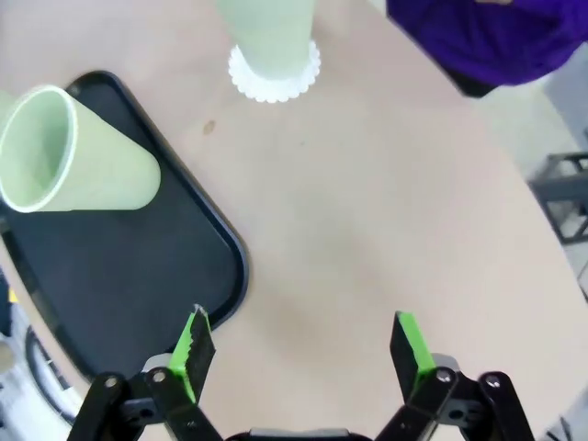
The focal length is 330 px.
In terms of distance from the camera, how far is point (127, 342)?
31.7 cm

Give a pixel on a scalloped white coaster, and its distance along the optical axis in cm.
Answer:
[274,79], 31.6 cm

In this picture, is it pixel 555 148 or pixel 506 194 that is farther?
pixel 555 148

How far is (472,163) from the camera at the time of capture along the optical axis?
0.314 m

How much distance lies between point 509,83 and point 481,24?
0.542 feet

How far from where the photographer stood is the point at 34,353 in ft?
1.553

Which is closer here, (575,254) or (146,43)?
(146,43)

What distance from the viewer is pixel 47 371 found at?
1.556ft

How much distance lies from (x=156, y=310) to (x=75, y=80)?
0.967 ft

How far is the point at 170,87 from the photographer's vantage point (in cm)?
32.3

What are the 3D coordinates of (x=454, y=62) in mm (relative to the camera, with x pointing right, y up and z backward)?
(259, 278, -467)

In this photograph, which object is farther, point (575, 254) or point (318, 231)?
point (575, 254)

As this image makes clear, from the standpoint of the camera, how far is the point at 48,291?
0.321 m

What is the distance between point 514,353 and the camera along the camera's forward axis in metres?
0.313

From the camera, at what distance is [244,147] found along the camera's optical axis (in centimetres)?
32.1

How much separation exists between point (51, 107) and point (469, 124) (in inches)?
15.16

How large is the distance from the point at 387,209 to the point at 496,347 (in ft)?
0.672

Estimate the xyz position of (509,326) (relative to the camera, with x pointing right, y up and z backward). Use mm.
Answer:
(237, -110, -313)
